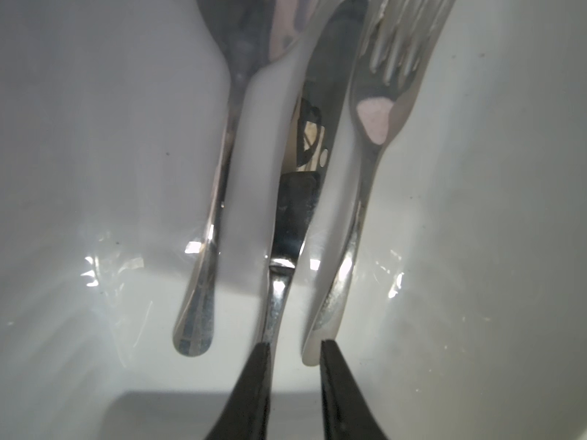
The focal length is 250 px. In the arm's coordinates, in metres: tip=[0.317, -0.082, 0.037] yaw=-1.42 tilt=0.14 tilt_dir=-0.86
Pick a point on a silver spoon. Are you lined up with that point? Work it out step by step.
Silver spoon: at (200, 304)
Where the gripper would land: (281, 309)
Error right in the image ~ -0.037 m
Error up in the image ~ 0.006 m
Image right, in the arm's axes = (cos(yaw), sin(yaw)) = (cos(-1.42), sin(-1.42)) = (0.150, -0.989)
Image up, in the arm's axes = (-sin(yaw), cos(yaw)) = (0.989, 0.150)
Move = error right * image right + error up * image up = -0.037 * (0.150, -0.989) + 0.006 * (0.989, 0.150) = (0.000, 0.037) m
Goal = tip + move = (0.317, -0.082) + (0.000, 0.037) = (0.317, -0.045) m
Length of the move = sqrt(0.000**2 + 0.037**2) = 0.037 m
Lined up (within 0.02 m)? 0.037 >= 0.02, so no
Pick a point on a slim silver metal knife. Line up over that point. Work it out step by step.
Slim silver metal knife: at (277, 296)
Where the gripper would land: (281, 309)
Error right in the image ~ -0.002 m
Error up in the image ~ 0.007 m
Image right, in the arm's axes = (cos(yaw), sin(yaw)) = (cos(-1.42), sin(-1.42)) = (0.150, -0.989)
Image up, in the arm's axes = (-sin(yaw), cos(yaw)) = (0.989, 0.150)
Move = error right * image right + error up * image up = -0.002 * (0.150, -0.989) + 0.007 * (0.989, 0.150) = (0.007, 0.003) m
Goal = tip + move = (0.317, -0.082) + (0.007, 0.003) = (0.324, -0.079) m
Length of the move = sqrt(0.007**2 + 0.003**2) = 0.008 m
Lined up before the move (within 0.02 m)? 0.008 < 0.02, so yes
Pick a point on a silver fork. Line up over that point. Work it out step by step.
Silver fork: at (372, 121)
Where the gripper would land: (281, 309)
Error right in the image ~ 0.033 m
Error up in the image ~ 0.078 m
Image right, in the arm's axes = (cos(yaw), sin(yaw)) = (cos(-1.42), sin(-1.42)) = (0.150, -0.989)
Image up, in the arm's axes = (-sin(yaw), cos(yaw)) = (0.989, 0.150)
Move = error right * image right + error up * image up = 0.033 * (0.150, -0.989) + 0.078 * (0.989, 0.150) = (0.082, -0.021) m
Goal = tip + move = (0.317, -0.082) + (0.082, -0.021) = (0.399, -0.103) m
Length of the move = sqrt(0.082**2 + (-0.021)**2) = 0.085 m
Lined up before the move (within 0.02 m)? 0.085 >= 0.02, so no
